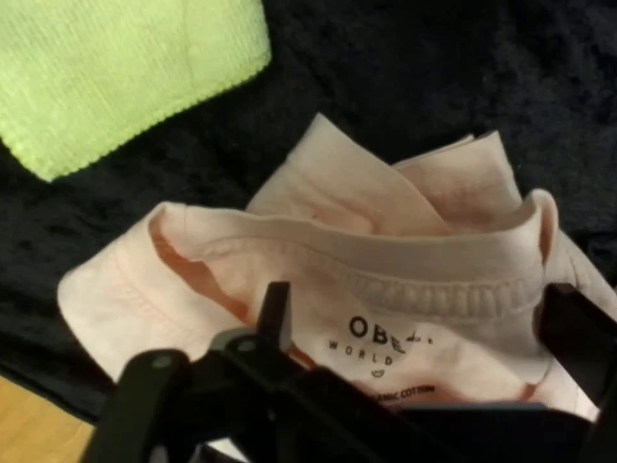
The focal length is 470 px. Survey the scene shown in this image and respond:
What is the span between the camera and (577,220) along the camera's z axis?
0.644 ft

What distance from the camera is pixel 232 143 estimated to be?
174 millimetres

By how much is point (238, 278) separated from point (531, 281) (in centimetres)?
9.9

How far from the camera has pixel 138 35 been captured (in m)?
0.14

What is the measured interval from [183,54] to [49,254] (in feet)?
0.32

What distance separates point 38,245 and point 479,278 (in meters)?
0.16

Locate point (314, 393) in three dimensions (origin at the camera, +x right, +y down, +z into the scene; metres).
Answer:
(0.001, 0.031, 0.090)

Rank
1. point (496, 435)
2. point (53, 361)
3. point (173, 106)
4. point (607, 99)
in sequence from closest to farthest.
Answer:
point (496, 435) < point (173, 106) < point (607, 99) < point (53, 361)

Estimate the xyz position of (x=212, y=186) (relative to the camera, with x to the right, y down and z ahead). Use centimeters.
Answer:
(-3.6, -1.7, 17.9)

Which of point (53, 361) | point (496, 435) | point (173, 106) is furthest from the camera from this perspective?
point (53, 361)

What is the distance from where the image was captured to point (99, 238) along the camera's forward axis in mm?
187

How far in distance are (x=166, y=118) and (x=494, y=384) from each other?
14.7cm

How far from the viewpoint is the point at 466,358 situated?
6.25 inches

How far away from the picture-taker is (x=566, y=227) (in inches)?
7.76

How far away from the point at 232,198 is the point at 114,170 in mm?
44

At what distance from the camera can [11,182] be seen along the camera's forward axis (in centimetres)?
17.7

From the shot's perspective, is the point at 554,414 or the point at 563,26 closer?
the point at 554,414

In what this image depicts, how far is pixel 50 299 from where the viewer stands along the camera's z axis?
19.6 cm

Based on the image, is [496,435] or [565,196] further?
[565,196]

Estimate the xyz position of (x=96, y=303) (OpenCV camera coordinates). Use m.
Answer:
(-0.074, 0.025, 0.169)

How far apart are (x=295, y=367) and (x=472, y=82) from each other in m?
0.12

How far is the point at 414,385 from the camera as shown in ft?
0.54

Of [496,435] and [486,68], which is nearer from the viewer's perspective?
[496,435]
